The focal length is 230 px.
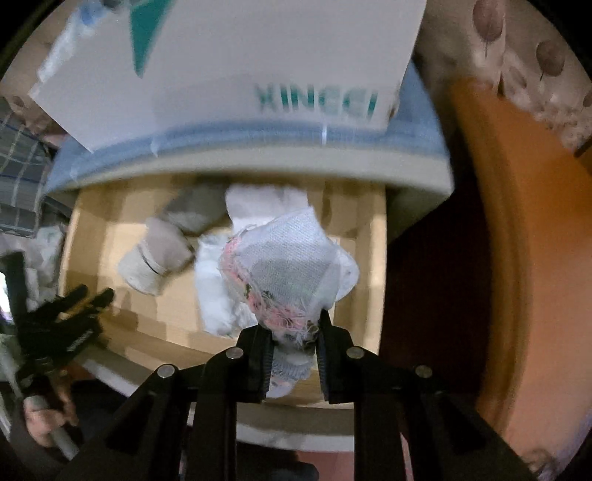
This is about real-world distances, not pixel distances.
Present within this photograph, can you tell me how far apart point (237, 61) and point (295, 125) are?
0.065m

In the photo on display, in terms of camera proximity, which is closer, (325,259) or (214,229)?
(325,259)

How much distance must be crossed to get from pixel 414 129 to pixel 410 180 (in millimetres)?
48

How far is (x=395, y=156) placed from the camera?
14.4cm

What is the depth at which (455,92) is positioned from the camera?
137 mm

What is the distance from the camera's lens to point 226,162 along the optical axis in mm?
152

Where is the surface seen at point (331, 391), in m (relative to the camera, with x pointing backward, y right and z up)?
(-0.066, 0.013, -0.047)

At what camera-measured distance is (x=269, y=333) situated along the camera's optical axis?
0.317 feet

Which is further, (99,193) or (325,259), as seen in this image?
(99,193)

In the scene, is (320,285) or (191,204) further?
(191,204)

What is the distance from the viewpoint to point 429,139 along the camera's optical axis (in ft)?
0.468

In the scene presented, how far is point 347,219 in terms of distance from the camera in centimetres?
26.4

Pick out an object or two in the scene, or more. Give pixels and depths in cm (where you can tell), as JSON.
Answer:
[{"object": "white box", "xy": [229, 63], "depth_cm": 10.4}, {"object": "open drawer", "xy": [373, 259]}]

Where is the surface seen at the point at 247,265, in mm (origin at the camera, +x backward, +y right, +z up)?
(-103, -21, -6)

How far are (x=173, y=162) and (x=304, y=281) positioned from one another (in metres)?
0.143

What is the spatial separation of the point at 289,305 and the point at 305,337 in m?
0.018

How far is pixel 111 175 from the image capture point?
0.162 metres

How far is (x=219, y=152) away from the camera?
6.04 inches
